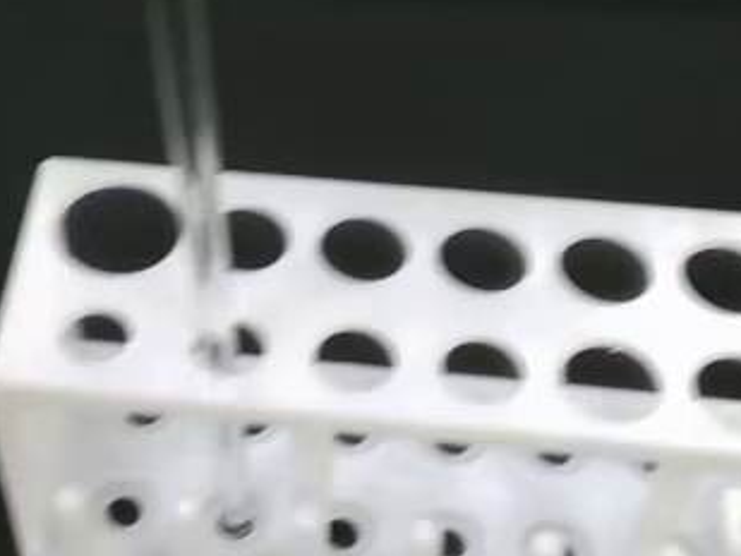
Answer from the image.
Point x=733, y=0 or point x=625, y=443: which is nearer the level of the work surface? Point x=733, y=0.
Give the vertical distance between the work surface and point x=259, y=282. 89mm.
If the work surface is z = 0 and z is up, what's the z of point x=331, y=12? 0mm.
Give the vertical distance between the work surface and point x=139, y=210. 84mm.
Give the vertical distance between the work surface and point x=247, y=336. 85mm.
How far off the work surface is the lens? 359mm.
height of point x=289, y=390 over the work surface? 89mm.
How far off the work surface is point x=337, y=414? 89mm.
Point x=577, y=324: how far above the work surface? 89mm.
